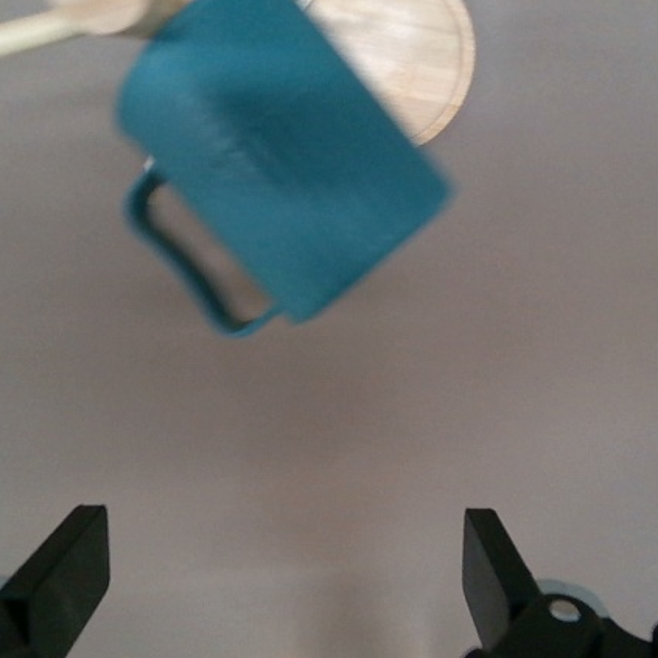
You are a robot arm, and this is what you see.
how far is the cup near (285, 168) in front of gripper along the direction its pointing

Along where the gripper points, the separation between its tips and the cup near (285, 168) is 3.7 centimeters.

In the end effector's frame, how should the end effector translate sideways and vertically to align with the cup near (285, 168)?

Aligning the claw with the cup near (285, 168) in the gripper's frame takes 0.3 centimeters to the left and 9.8 centimeters up.

